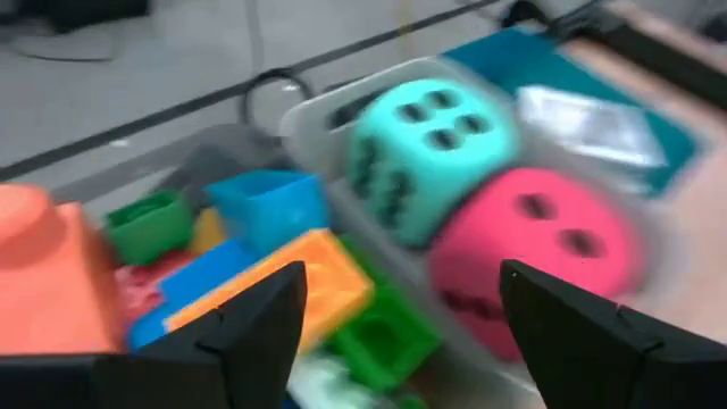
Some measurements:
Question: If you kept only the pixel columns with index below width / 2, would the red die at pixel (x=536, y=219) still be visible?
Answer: No

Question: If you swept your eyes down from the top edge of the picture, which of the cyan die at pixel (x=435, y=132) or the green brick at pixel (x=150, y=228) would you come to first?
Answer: The cyan die

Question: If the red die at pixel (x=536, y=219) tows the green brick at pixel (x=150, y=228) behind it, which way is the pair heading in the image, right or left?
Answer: Right

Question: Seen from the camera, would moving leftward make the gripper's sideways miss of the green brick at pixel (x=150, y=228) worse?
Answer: No

